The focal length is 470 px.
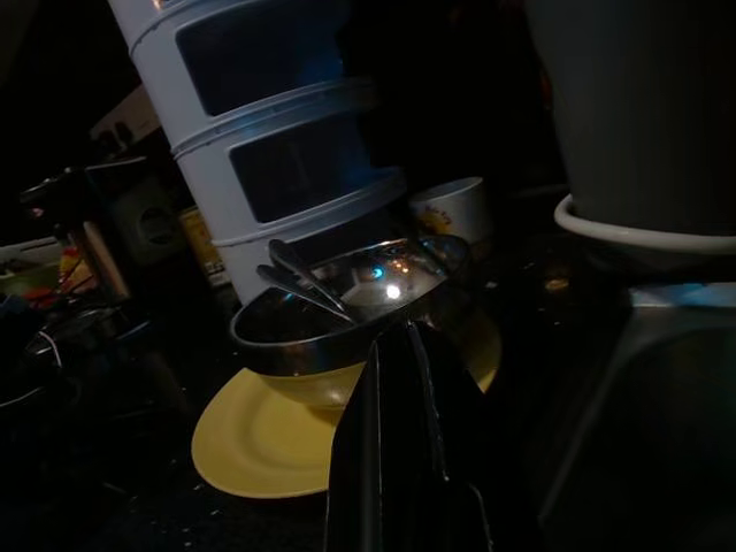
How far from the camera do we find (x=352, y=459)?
0.070 meters

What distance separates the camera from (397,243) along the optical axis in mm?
355

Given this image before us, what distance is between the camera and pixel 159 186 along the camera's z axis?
76.1 centimetres

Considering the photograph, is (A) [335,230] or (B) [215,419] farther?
(A) [335,230]

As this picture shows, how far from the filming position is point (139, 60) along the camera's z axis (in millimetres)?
435

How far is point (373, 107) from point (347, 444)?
45.6cm

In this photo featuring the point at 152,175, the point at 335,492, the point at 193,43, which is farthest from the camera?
the point at 152,175

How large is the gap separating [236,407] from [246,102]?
298 mm

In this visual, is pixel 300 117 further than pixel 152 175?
No

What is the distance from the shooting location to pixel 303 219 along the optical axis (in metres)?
0.442

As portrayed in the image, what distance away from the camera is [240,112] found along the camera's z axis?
0.420 m

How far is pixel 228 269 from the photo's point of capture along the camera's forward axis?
0.507 meters

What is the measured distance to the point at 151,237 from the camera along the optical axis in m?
0.746

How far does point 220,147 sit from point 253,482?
0.310 metres

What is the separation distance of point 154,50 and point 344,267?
0.271 metres

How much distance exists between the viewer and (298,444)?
27.2cm

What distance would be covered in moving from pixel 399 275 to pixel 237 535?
194 millimetres

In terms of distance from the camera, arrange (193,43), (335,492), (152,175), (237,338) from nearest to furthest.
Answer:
(335,492) → (237,338) → (193,43) → (152,175)

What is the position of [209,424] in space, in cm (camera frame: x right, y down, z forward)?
(-11.0, 11.2, 30.7)

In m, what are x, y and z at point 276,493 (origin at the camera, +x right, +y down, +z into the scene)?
(-0.047, 0.116, 0.223)

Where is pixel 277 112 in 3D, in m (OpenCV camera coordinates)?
(-0.086, -0.138, 0.421)

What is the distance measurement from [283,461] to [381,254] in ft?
0.549

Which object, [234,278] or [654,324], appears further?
[234,278]
